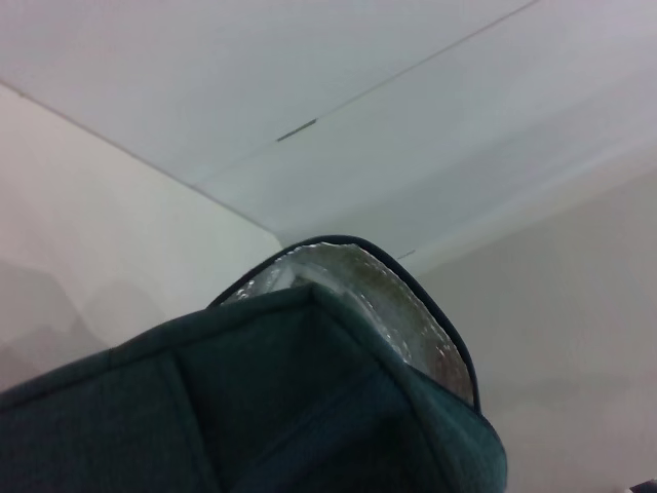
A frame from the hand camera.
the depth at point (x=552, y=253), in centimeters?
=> approx. 137.8 cm
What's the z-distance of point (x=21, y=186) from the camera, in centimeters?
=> approx. 36.2 cm
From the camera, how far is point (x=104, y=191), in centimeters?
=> approx. 45.5 cm
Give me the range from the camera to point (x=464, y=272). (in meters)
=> approx. 1.417 m
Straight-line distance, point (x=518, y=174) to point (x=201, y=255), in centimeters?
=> approx. 59.0 cm
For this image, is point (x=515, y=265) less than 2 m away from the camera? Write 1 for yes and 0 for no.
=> 1
